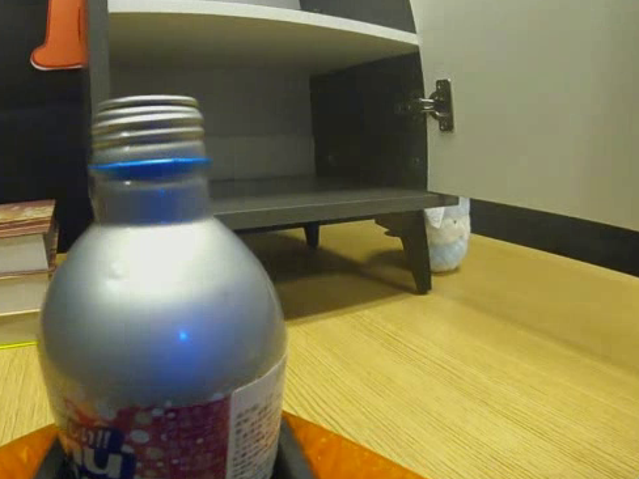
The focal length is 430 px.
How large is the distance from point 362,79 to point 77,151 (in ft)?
1.544

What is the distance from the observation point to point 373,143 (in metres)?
0.532

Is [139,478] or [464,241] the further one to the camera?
[464,241]

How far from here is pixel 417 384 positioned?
32.0 cm

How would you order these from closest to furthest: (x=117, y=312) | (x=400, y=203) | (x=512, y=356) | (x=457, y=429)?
1. (x=117, y=312)
2. (x=457, y=429)
3. (x=512, y=356)
4. (x=400, y=203)

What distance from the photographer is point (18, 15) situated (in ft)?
1.591

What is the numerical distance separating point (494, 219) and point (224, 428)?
30.97 inches

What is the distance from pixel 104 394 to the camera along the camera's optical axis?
0.074 metres

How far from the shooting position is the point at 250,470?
9.8 cm

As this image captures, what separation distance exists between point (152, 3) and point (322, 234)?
56.7 centimetres

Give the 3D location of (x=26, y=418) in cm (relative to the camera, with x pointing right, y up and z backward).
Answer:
(-18.9, -14.7, -21.2)

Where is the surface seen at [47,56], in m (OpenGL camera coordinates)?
(-0.423, 0.359, -0.527)

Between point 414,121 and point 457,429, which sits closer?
point 457,429

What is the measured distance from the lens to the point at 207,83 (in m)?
0.544

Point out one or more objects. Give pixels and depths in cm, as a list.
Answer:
- bottle (161, 373): 7.6 cm

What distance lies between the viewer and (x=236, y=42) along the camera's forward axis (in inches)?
15.31

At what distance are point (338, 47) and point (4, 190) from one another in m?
0.583

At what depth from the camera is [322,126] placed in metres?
0.624
